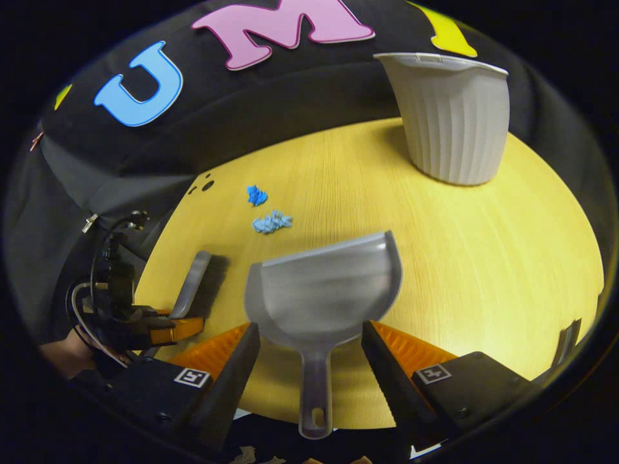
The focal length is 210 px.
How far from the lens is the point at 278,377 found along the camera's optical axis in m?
0.195

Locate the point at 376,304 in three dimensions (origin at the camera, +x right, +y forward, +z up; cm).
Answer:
(7.9, 22.1, -9.7)

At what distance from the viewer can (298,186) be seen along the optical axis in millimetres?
449

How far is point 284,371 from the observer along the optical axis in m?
0.200

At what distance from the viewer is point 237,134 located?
59.5 cm

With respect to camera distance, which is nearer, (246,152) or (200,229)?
(200,229)

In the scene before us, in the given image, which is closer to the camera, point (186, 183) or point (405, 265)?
point (405, 265)

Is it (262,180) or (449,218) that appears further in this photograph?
(262,180)

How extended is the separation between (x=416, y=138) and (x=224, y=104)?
546mm

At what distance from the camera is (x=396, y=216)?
299 mm

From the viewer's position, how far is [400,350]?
93mm

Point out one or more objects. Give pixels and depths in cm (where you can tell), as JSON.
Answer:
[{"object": "broom", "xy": [195, 283], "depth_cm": 28.1}, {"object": "dustpan", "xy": [322, 297], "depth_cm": 25.3}, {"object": "desktop", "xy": [503, 258]}, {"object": "ribbed white garbage bin", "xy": [449, 116], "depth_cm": 18.4}]

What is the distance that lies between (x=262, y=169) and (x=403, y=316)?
553 millimetres

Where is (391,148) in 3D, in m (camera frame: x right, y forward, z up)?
(0.194, 0.425, 0.224)

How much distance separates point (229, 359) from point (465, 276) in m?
0.261

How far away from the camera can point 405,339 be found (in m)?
0.104

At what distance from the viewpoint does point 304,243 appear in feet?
1.094

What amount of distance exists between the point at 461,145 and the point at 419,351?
29.9cm
